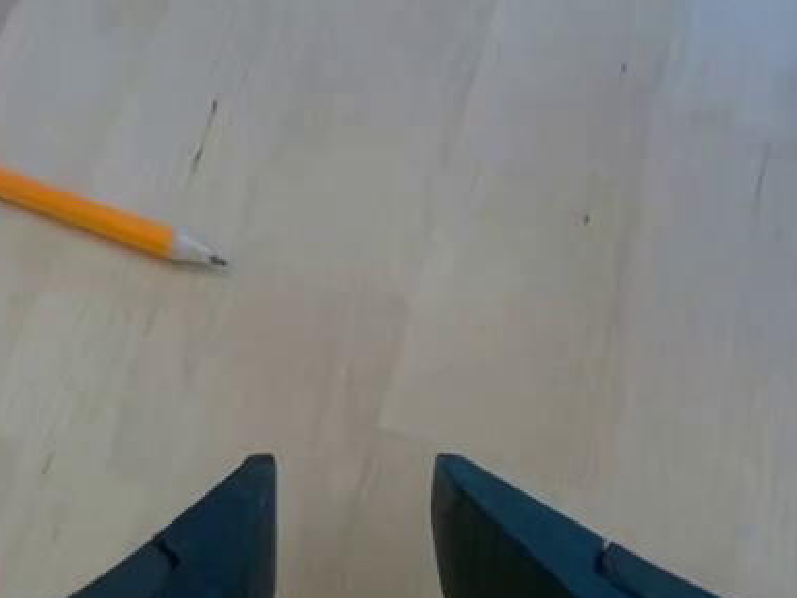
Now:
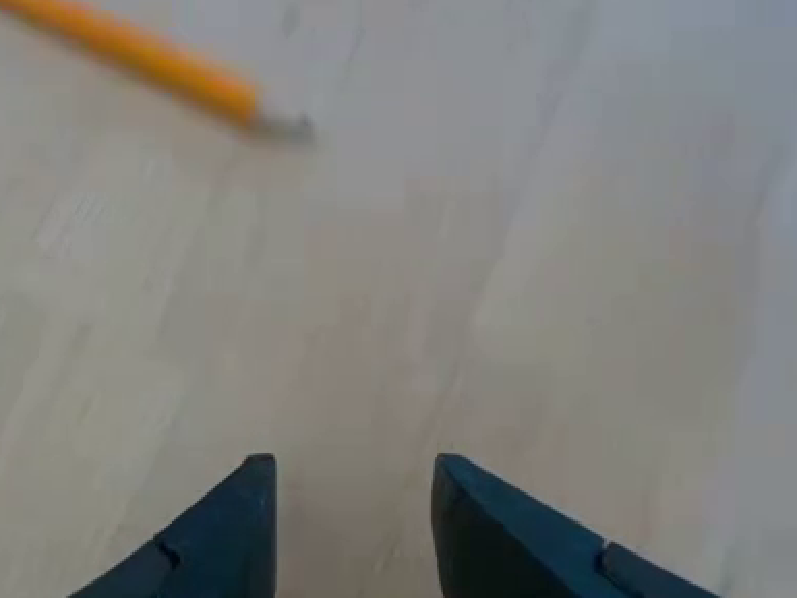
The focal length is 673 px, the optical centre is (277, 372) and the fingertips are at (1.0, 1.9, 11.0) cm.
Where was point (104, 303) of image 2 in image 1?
[62, 436]
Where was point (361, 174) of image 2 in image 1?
[271, 296]
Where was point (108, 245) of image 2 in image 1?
[60, 383]
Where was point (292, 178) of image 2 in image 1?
[213, 303]
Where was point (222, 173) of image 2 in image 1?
[150, 307]
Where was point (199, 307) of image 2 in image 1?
[144, 429]
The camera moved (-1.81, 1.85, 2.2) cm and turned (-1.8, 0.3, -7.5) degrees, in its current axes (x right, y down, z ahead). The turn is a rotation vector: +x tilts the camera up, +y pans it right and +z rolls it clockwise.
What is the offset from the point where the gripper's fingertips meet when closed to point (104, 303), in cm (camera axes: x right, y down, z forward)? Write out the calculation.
Same point in image 1: (62, 436)
Lens distortion: small
Corrected for the turn = (62, 436) rotated by (1.8, -0.3, 7.5) degrees = (53, 386)
Disparity in y = 386 - 303 = 83 px
Pixels from centre = 386 - 372 = 14 px
Depth = (focal length * move down - pixels from centre * move ahead) / disparity = (673 * 1.85 - 14 * 2.2) / 83 = (1245.05 - 30.8) / 83 = 1214.25 / 83 = 14.6 cm
Right of the camera = (x - centre x) * depth / focal length = (104 - 277) * 14.6 / 673 = -3.8 cm
Down from the camera = (y - centre y) * depth / focal length = (303 - 372) * 14.6 / 673 = -1.5 cm
Offset = (right, down, depth) - fingertips = (-3.8, -1.5, 14.6) - (1.0, 1.9, 11.0) = (-4.8, -3.4, 3.6) cm
Between the fingers? no
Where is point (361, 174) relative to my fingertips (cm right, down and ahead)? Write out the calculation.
Same point in image 1: (271, 296)
Lens distortion: small
Corrected for the turn = (271, 296) rotated by (1.8, -0.3, 7.5) degrees = (279, 274)
Disparity in y = 274 - 174 = 100 px
Pixels from centre = 274 - 372 = -98 px
Depth = (focal length * move down - pixels from centre * move ahead) / disparity = (673 * 1.85 - (-98) * 2.2) / 100 = (1245.05 - (-215.6)) / 100 = 1460.65 / 100 = 14.6 cm
Right of the camera = (x - centre x) * depth / focal length = (361 - 277) * 14.6 / 673 = 1.8 cm
Down from the camera = (y - centre y) * depth / focal length = (174 - 372) * 14.6 / 673 = -4.3 cm
Offset = (right, down, depth) - fingertips = (1.8, -4.3, 14.6) - (1.0, 1.9, 11.0) = (0.8, -6.2, 3.6) cm
Between the fingers? no
